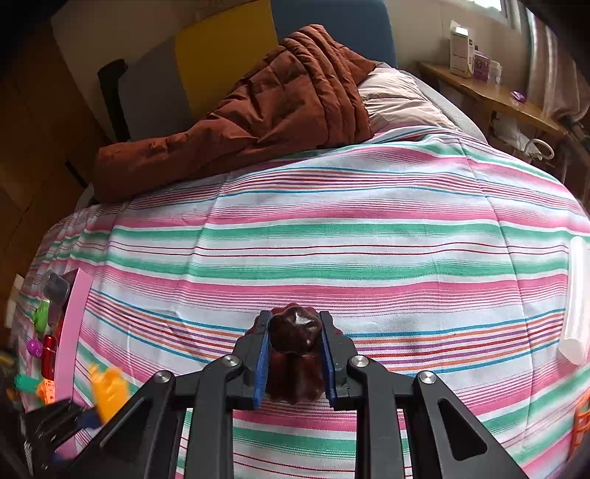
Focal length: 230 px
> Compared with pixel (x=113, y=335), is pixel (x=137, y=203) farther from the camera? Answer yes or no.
Yes
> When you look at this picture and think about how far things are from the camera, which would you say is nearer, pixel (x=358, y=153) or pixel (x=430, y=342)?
Pixel (x=430, y=342)
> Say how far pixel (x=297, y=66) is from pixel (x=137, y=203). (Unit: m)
0.344 m
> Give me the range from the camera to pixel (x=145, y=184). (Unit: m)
0.288 m
